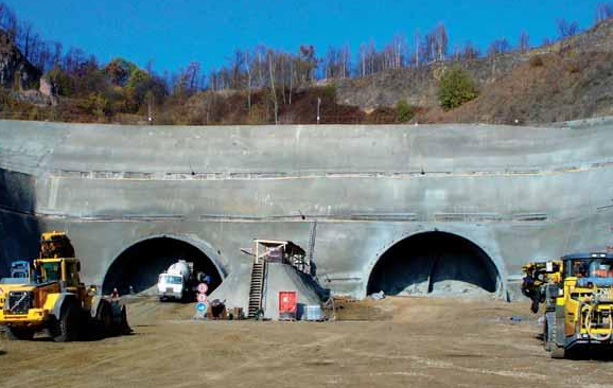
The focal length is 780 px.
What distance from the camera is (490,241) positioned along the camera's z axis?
4055 centimetres

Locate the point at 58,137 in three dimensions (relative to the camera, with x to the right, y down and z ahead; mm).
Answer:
(-15699, -3594, 49335)

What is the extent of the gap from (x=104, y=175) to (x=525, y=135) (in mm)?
25282

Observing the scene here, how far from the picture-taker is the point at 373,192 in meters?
44.8

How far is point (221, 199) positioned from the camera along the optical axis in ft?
149

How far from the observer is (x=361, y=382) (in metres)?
12.7

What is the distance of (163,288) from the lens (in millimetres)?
39394

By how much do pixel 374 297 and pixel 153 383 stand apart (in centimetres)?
2839

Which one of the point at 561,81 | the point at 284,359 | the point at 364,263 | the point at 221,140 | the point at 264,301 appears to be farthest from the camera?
the point at 561,81

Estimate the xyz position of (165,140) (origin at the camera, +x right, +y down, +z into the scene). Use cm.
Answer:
(-887, -338, 4915)

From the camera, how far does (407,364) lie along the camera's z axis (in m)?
15.6

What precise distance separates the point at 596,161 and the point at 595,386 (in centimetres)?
3261

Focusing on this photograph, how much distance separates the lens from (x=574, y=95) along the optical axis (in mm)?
58072

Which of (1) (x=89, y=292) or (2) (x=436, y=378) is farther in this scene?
(1) (x=89, y=292)

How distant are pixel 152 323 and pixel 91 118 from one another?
161 ft

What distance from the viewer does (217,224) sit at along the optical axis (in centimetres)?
4410

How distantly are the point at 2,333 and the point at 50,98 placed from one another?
59.9m

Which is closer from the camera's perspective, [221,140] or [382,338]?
[382,338]

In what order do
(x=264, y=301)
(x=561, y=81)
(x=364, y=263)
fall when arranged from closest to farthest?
(x=264, y=301) → (x=364, y=263) → (x=561, y=81)

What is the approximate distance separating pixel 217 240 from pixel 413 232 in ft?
35.5

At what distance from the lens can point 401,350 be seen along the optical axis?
62.4 ft

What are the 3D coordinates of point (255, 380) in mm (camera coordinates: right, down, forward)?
(-871, 3151, 13111)

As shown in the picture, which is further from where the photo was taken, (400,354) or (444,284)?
(444,284)
